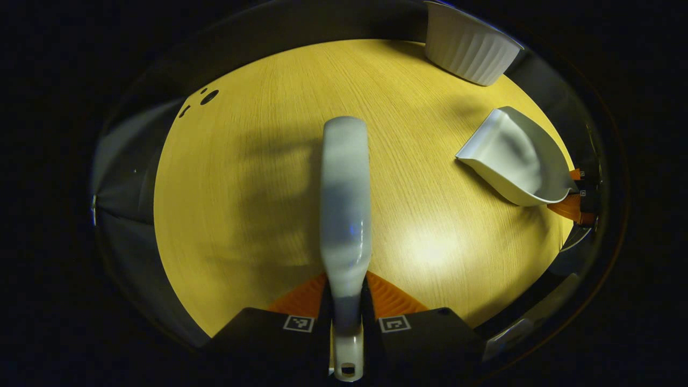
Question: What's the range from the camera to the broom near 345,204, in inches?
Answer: 4.2 in.

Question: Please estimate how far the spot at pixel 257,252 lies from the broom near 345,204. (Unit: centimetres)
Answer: 13.4 cm.

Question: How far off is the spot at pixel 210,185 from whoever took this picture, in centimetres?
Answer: 18.5 cm.

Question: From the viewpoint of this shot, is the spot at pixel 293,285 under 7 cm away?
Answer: No.

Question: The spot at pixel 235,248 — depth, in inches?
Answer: 6.7 in.

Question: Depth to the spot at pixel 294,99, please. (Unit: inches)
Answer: 8.0 in.

